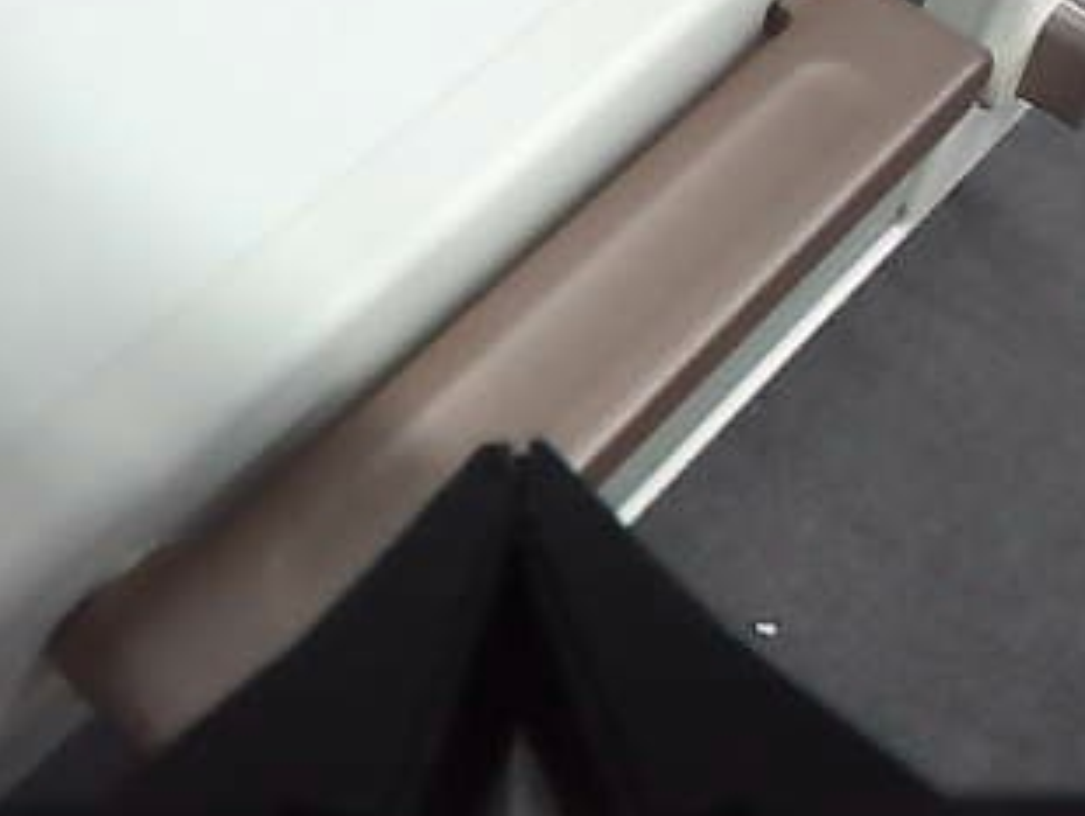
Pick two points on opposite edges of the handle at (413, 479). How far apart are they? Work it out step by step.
Actual span ≈ 13.3 cm
Edges: (123, 730), (939, 24)
Span in pixels = √((939 − 123)² + (730 − 24)²) = 1079 px
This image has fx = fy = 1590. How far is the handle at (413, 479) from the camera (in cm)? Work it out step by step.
Distance = focal length × actual span ÷ span in pixels = 1590 × 13.3 ÷ 1079 = 19.6 cm
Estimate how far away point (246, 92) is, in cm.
18.9
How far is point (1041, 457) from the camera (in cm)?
39.2
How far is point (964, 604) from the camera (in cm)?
37.0
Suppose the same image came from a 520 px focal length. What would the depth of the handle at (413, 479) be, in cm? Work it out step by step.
Distance = focal length × actual span ÷ span in pixels = 520 × 13.3 ÷ 1079 = 6.4 cm
